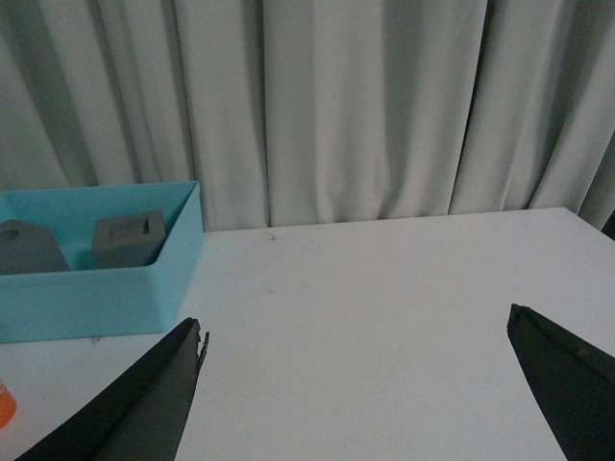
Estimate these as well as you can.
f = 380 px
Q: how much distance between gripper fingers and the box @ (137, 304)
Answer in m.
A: Roughly 0.388 meters.
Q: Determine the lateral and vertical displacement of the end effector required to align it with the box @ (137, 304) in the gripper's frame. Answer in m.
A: Left 0.200 meters, then down 0.213 meters.
